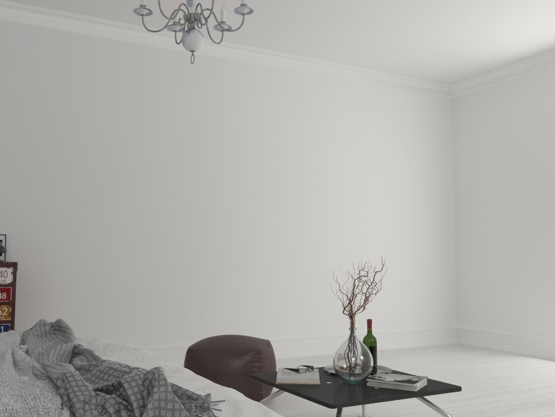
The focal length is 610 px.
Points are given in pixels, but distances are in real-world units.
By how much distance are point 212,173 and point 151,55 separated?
1211 mm

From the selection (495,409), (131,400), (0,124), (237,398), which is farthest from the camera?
(0,124)

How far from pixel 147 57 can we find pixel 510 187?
398 centimetres

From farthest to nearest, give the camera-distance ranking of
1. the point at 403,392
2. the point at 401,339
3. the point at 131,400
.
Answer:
the point at 401,339, the point at 403,392, the point at 131,400

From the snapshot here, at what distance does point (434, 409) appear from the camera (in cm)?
313

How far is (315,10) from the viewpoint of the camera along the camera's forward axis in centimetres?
505

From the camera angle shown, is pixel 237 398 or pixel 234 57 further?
pixel 234 57

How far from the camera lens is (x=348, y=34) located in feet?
18.4

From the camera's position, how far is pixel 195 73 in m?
5.69

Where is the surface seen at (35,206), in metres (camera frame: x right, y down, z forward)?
(-1.98, -0.02, 4.90)

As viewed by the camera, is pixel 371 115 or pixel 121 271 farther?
pixel 371 115

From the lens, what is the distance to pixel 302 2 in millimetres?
4893

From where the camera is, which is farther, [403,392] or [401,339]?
[401,339]

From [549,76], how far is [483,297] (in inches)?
95.7

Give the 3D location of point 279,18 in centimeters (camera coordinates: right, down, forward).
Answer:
(2, -164, 522)

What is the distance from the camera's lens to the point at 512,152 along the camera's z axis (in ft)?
21.4

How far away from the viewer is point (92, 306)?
506 centimetres

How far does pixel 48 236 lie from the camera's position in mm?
4932

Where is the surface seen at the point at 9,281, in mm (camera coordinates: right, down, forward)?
(-2016, 546, 4504)

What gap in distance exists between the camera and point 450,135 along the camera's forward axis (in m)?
7.26

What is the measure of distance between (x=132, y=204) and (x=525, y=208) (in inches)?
157

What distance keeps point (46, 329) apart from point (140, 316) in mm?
2184

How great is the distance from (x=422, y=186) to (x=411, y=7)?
2.50 meters
